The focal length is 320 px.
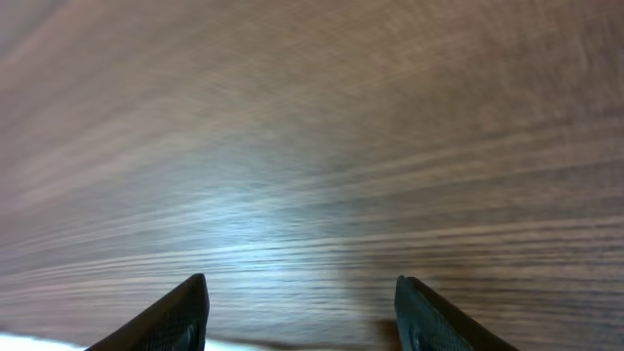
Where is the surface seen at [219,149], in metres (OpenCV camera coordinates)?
(-0.046, -0.013, 0.162)

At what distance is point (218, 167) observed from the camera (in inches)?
6.31

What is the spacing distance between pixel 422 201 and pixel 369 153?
0.027 meters

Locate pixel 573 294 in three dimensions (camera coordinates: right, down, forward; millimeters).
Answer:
(75, 34, 89)

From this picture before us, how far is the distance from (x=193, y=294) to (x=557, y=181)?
0.109 metres

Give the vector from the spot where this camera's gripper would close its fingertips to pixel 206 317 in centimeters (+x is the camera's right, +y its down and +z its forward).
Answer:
(-3.0, 0.7, -0.2)

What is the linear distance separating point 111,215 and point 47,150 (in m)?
0.112

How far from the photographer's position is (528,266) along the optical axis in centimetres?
9.4

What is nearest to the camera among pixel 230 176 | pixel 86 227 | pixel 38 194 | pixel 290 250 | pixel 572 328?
pixel 572 328

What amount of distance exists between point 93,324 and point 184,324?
0.165 metres

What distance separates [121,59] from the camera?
0.219m

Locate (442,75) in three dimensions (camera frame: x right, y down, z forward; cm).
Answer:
(4.8, -3.6, 11.4)

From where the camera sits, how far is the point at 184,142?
17.5 cm

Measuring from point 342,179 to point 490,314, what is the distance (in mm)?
67

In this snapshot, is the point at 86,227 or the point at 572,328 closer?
the point at 572,328

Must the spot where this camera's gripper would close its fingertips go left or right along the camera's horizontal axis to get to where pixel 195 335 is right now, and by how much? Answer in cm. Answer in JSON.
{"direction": "left", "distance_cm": 3.0}

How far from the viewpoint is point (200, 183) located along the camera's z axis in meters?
0.165

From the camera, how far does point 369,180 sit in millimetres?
122

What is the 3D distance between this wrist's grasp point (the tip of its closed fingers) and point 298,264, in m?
0.037

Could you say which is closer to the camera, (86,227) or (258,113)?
(258,113)

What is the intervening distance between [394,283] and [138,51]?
0.695 ft

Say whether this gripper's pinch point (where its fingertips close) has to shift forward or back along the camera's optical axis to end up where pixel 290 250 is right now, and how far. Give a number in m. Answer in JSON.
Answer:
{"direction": "forward", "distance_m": 0.039}

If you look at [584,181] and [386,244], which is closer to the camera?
[584,181]

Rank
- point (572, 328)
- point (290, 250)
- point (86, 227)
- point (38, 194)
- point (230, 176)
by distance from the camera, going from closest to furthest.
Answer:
1. point (572, 328)
2. point (290, 250)
3. point (230, 176)
4. point (86, 227)
5. point (38, 194)

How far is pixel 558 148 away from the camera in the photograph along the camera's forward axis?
0.312ft

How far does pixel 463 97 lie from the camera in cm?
11.0

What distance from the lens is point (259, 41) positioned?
0.521 ft
